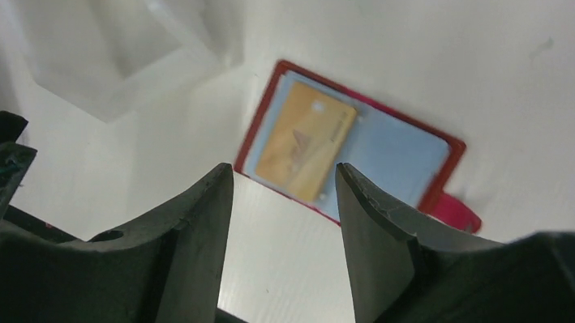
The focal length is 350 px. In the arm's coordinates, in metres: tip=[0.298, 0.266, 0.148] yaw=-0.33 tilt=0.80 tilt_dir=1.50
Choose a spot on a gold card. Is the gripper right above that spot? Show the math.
Gold card: at (313, 122)
Spot straight below the gripper: (328, 132)
Offset right in the picture ≈ -0.012 m
Offset up in the picture ≈ 0.007 m
Picture right, in the arm's axes = (cos(yaw), sin(yaw)) = (cos(-0.33), sin(-0.33)) = (0.946, -0.324)
Picture up, in the arm's axes = (-sin(yaw), cos(yaw)) = (0.324, 0.946)
Move = offset right × picture right + offset up × picture up = -0.012 × (0.946, -0.324) + 0.007 × (0.324, 0.946) = (-0.009, 0.011) m
Goal = tip + move = (0.298, 0.266) + (-0.009, 0.011) = (0.289, 0.277) m
Distance to move = √((-0.009)² + 0.011²) = 0.014 m
Lined up (within 0.02 m)? 0.014 < 0.02, so yes
